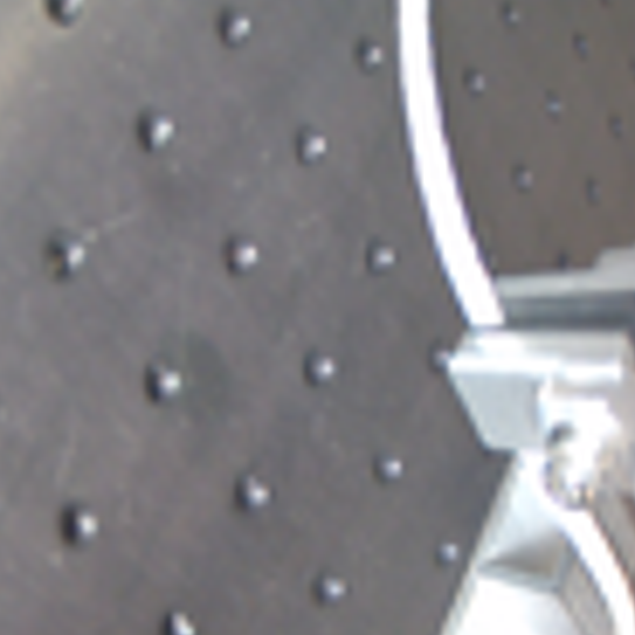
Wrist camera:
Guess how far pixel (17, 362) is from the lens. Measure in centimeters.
11.5 cm.
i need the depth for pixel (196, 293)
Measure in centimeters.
13.5 cm.
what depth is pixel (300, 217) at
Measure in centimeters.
14.9 cm.
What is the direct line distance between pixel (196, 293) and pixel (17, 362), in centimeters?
3.5 cm.
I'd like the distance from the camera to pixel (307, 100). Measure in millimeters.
151 mm.
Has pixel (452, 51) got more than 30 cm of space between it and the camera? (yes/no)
No.
